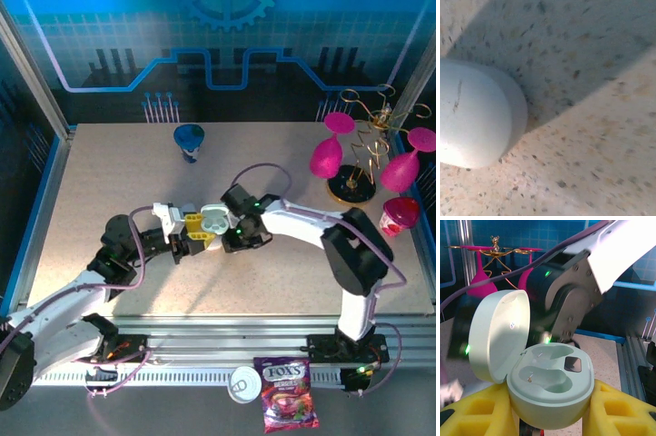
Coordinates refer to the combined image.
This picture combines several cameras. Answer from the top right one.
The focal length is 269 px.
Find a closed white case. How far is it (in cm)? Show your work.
Position in the image: (451, 119)
Endpoints: (444, 162), (462, 61)
Size in the image = √((462 − 444)² + (162 − 61)²) = 103 px
Physical size ≈ 4.0 cm
Depth = focal length × physical size / size in the image = 269 × 4.0 / 103 = 10.4 cm
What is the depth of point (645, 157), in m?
0.106
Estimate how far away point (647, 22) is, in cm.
9.5
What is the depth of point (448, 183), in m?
0.140
